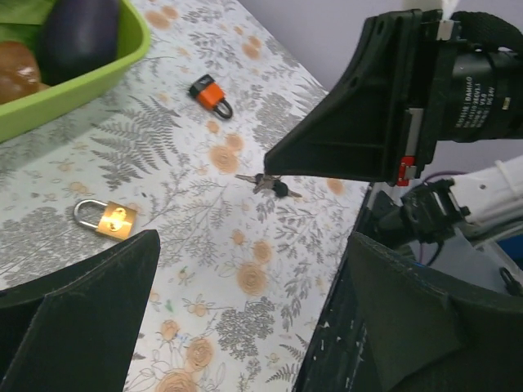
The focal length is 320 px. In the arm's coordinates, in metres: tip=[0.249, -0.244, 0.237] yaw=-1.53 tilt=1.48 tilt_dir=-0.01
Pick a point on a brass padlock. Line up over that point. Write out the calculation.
Brass padlock: pixel (117, 220)
Spot straight below the gripper: (134, 325)
Error right in the image ≈ -0.041 m
Error up in the image ≈ 0.094 m
Image right, in the arm's axes = (cos(yaw), sin(yaw)) = (cos(-1.53), sin(-1.53)) = (0.041, -0.999)
Image up, in the arm's axes = (-sin(yaw), cos(yaw)) = (0.999, 0.041)
Move = error right * image right + error up * image up = -0.041 * (0.041, -0.999) + 0.094 * (0.999, 0.041) = (0.092, 0.045) m
Target = tip + move = (0.249, -0.244) + (0.092, 0.045) = (0.341, -0.199) m
Length of the move = sqrt(0.092^2 + 0.045^2) = 0.102 m
Lined up before the move (within 0.02 m)? 0.102 >= 0.02, so no
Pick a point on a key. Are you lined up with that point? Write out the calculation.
Key: pixel (280, 188)
Spot straight below the gripper: (134, 325)
Error right in the image ≈ 0.168 m
Error up in the image ≈ 0.215 m
Image right, in the arm's axes = (cos(yaw), sin(yaw)) = (cos(-1.53), sin(-1.53)) = (0.041, -0.999)
Image up, in the arm's axes = (-sin(yaw), cos(yaw)) = (0.999, 0.041)
Move = error right * image right + error up * image up = 0.168 * (0.041, -0.999) + 0.215 * (0.999, 0.041) = (0.222, -0.159) m
Target = tip + move = (0.249, -0.244) + (0.222, -0.159) = (0.471, -0.403) m
Length of the move = sqrt(0.222^2 + (-0.159)^2) = 0.273 m
Lined up (within 0.02 m)? 0.273 >= 0.02, so no
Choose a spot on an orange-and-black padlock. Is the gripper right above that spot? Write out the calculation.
Orange-and-black padlock: pixel (206, 91)
Spot straight below the gripper: (134, 325)
Error right in the image ≈ 0.026 m
Error up in the image ≈ 0.324 m
Image right, in the arm's axes = (cos(yaw), sin(yaw)) = (cos(-1.53), sin(-1.53)) = (0.041, -0.999)
Image up, in the arm's axes = (-sin(yaw), cos(yaw)) = (0.999, 0.041)
Move = error right * image right + error up * image up = 0.026 * (0.041, -0.999) + 0.324 * (0.999, 0.041) = (0.325, -0.013) m
Target = tip + move = (0.249, -0.244) + (0.325, -0.013) = (0.574, -0.257) m
Length of the move = sqrt(0.325^2 + (-0.013)^2) = 0.325 m
Lined up (within 0.02 m)? 0.325 >= 0.02, so no
